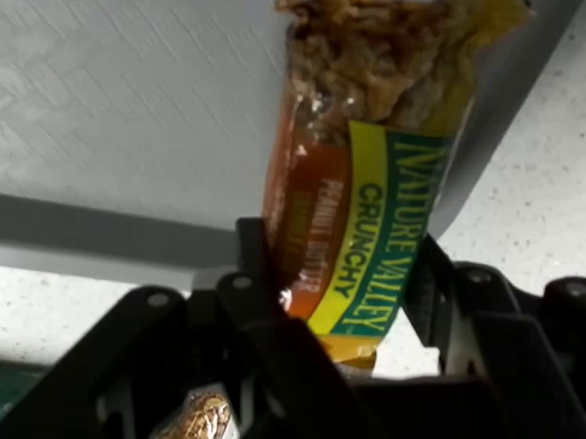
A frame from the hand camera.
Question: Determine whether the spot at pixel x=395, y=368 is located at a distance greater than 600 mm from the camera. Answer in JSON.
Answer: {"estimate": false}

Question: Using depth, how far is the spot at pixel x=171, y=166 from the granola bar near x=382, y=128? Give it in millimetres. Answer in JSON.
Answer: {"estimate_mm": 90}

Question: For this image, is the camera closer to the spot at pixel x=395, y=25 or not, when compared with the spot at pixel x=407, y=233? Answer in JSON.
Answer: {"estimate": true}

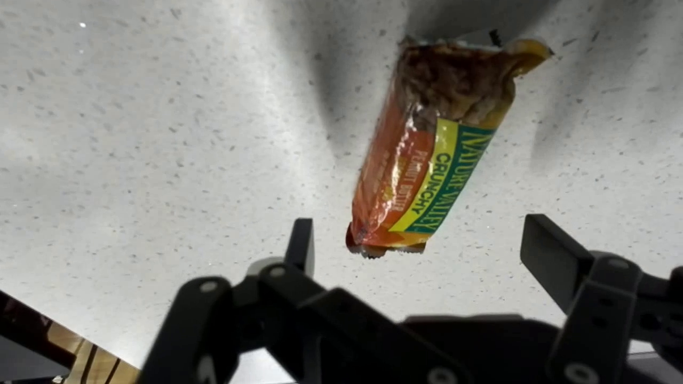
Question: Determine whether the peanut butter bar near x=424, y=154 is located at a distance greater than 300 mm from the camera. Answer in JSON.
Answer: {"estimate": false}

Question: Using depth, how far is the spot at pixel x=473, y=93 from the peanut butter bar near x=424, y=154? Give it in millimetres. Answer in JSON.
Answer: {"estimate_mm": 28}

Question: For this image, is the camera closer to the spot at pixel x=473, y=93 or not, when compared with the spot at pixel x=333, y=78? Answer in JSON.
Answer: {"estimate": true}

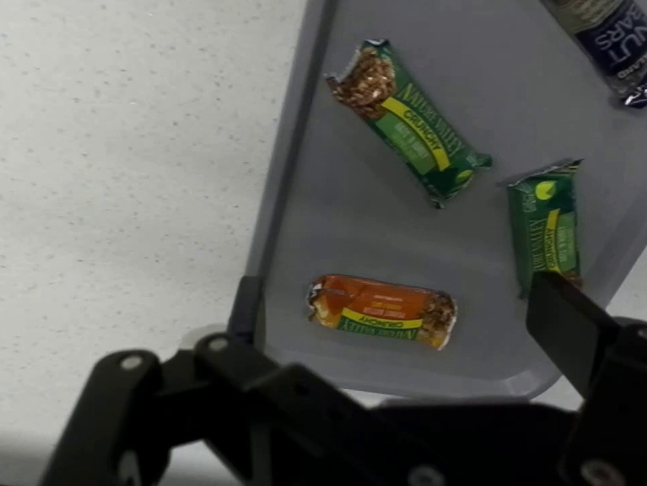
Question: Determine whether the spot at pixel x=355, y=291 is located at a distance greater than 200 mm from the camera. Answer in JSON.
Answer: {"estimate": true}

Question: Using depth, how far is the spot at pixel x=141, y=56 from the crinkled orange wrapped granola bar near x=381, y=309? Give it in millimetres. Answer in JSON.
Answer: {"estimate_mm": 250}

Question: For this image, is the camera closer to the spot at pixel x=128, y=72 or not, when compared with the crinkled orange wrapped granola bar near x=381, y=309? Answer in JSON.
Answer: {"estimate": true}

